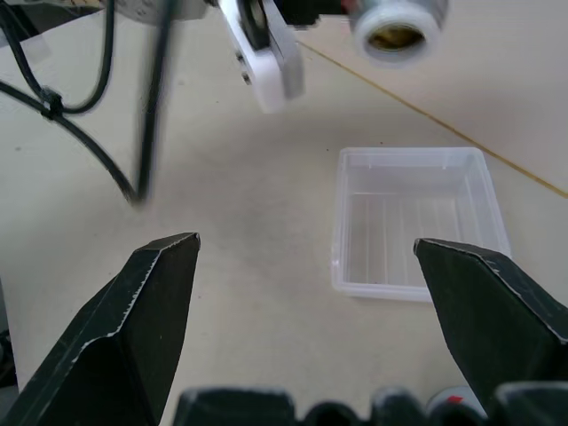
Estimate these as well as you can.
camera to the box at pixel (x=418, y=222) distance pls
258 millimetres
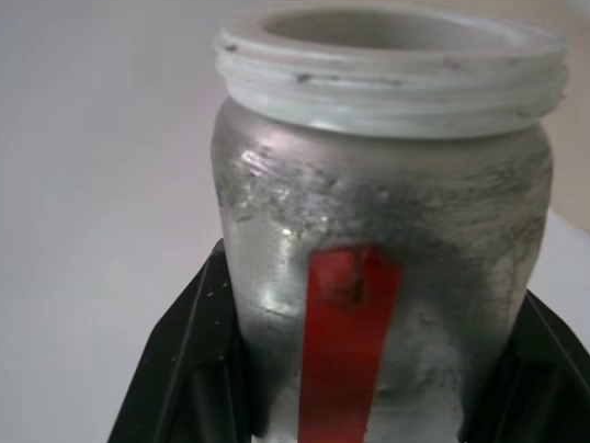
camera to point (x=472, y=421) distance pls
69 millimetres
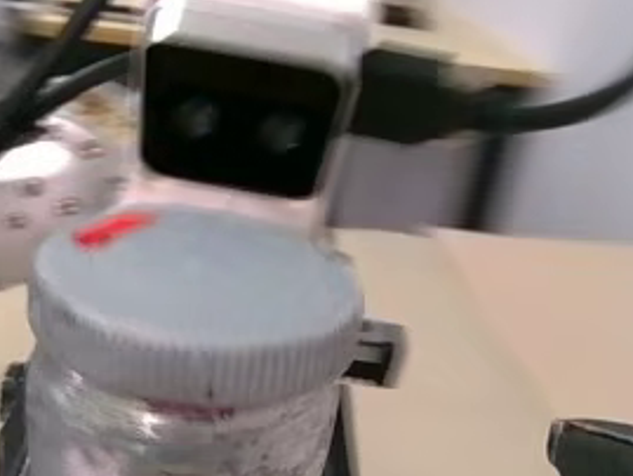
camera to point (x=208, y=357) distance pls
113 millimetres
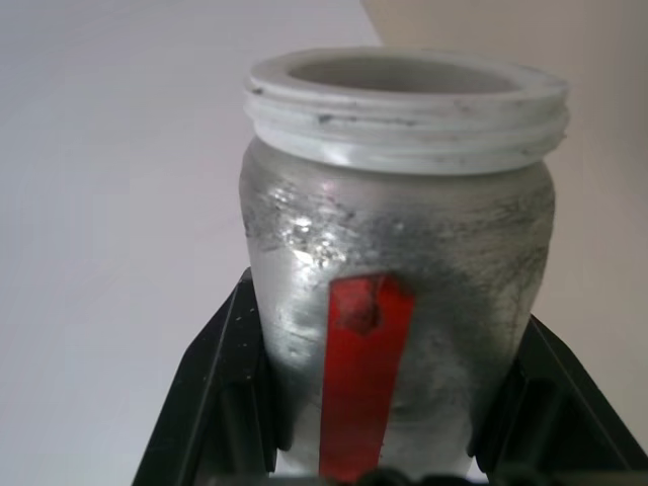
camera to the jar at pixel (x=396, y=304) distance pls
53 millimetres
